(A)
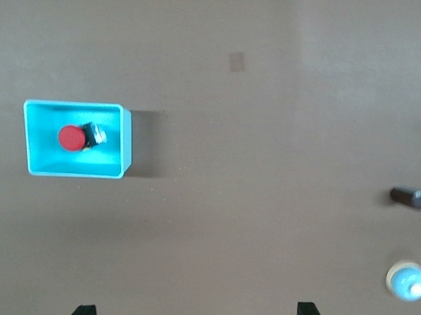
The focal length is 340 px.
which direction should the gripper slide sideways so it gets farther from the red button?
Right.
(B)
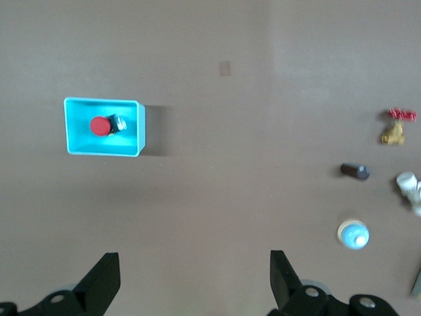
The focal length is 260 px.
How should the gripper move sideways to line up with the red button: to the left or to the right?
Left.
